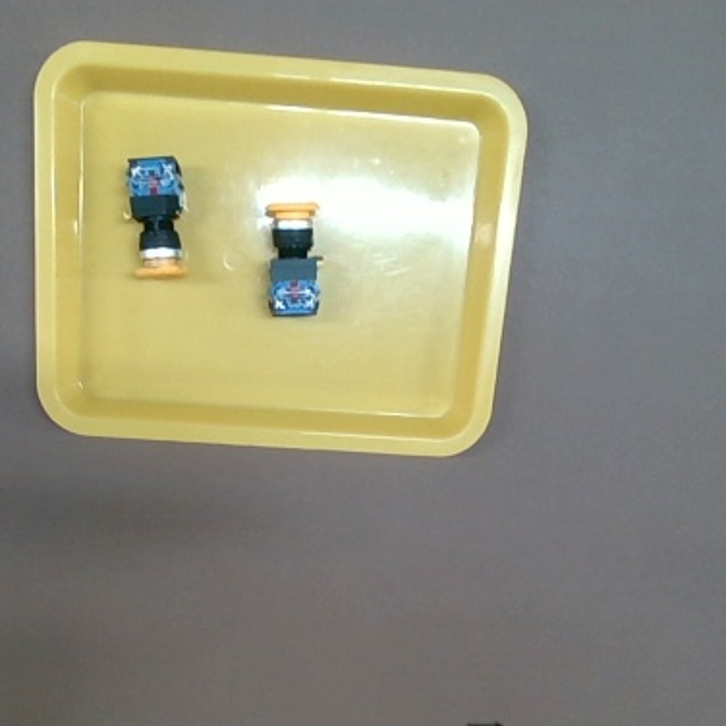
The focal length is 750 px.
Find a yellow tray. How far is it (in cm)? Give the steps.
Location: (410, 155)
Edge pixels: (37, 234), (509, 271)
Size in pixels = sqrt((509 - 37)^2 + (271 - 234)^2) = 473 px
Real size ≈ 32.9 cm
Distance = focal length * real size / size in pixels = 750 * 32.9 / 473 = 52.2 cm
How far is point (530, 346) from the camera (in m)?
0.564
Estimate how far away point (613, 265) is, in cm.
55.1
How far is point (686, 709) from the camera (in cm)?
63.9
